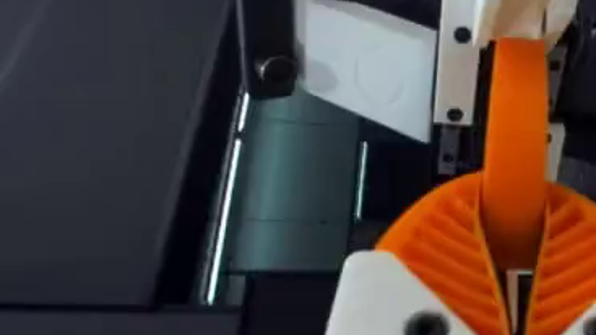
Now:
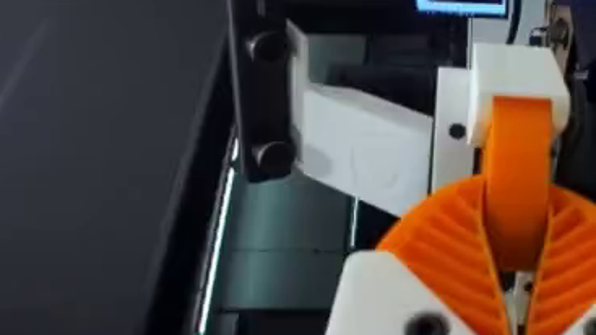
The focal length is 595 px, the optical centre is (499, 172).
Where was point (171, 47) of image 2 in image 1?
[176, 13]
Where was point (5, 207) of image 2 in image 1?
[15, 170]
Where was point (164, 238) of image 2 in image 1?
[172, 203]
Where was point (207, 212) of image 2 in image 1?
[212, 186]
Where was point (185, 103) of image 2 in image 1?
[191, 69]
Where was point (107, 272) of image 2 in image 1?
[117, 235]
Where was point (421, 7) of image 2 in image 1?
out of view
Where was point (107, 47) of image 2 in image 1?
[113, 13]
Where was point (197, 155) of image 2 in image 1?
[203, 121]
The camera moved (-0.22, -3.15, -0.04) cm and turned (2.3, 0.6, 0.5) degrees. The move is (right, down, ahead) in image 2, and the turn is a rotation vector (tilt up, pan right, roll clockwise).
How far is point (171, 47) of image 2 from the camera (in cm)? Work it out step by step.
Same point in image 1: (176, 13)
Lens distortion: small
Corrected for the turn = (176, 13) rotated by (-2.3, -0.6, -0.5) degrees = (170, 40)
Shift in y = 40 - 47 = -7 px, too small to triangulate
Estimated depth ≈ 282.6 cm
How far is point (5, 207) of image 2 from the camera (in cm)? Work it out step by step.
Same point in image 1: (15, 170)
Lens distortion: small
Corrected for the turn = (15, 170) rotated by (-2.3, -0.6, -0.5) degrees = (4, 198)
Shift in y = 198 - 207 = -9 px, too small to triangulate
Estimated depth ≈ 239.7 cm
